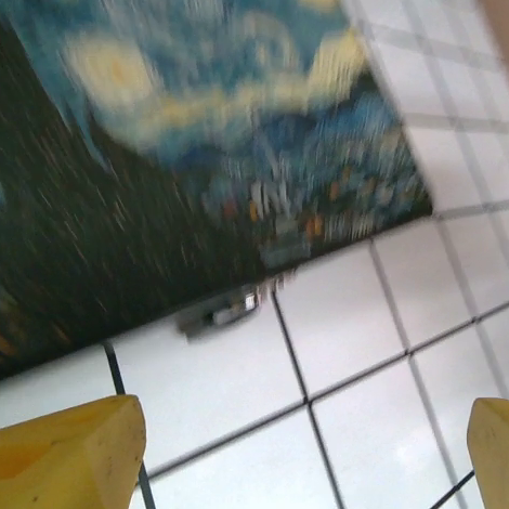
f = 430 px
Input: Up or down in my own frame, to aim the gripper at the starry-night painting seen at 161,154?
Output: It's up in the gripper's frame.
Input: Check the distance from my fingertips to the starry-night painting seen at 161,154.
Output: That's about 108 millimetres.
